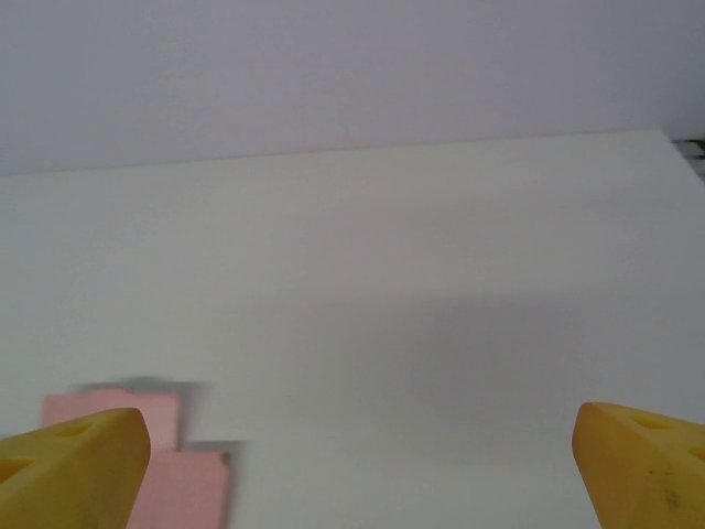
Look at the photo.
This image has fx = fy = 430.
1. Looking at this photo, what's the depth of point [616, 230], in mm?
about 351 millimetres
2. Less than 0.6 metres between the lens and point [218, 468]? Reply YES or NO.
YES
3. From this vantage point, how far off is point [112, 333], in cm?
about 33.0 centimetres
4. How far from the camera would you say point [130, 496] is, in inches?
about 3.5 inches
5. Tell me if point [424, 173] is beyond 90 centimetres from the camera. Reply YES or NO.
NO
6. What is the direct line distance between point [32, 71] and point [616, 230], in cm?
about 55.4 centimetres
